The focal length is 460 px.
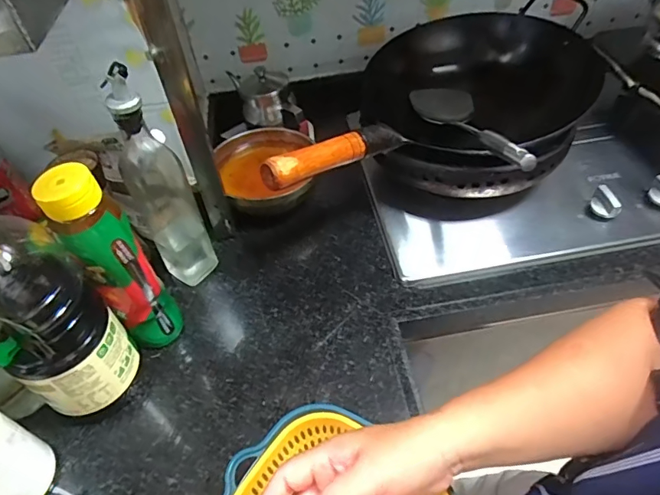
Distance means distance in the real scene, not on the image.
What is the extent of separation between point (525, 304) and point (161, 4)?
1.763 feet

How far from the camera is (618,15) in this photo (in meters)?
0.904

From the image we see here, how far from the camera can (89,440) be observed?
20.13 inches

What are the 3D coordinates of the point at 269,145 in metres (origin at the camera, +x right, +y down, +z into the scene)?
(-0.102, -0.172, 0.781)

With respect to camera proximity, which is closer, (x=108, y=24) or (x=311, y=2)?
(x=108, y=24)

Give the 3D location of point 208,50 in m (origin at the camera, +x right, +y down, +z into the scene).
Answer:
(-0.220, -0.357, 0.841)

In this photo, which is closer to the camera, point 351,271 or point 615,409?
point 615,409

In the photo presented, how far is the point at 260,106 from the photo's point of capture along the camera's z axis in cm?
75.7

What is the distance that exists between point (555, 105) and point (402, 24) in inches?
12.78

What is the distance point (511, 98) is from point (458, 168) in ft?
0.731

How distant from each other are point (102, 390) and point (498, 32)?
2.336 feet

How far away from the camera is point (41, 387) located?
0.455 m

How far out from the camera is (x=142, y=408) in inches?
20.90

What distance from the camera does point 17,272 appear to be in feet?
1.278

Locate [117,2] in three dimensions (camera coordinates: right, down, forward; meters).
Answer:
(-0.239, -0.275, 0.523)

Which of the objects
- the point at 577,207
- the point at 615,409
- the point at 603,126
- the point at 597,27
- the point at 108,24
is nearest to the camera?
the point at 615,409

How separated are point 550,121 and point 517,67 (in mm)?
110

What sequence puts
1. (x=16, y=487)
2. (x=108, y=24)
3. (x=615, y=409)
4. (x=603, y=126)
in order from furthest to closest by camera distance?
1. (x=603, y=126)
2. (x=108, y=24)
3. (x=16, y=487)
4. (x=615, y=409)

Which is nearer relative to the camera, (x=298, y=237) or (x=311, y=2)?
(x=298, y=237)

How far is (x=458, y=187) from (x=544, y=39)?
0.269 m

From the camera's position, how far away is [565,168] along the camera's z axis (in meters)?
0.740

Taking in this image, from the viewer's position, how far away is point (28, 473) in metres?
0.464

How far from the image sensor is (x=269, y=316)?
60.2 cm
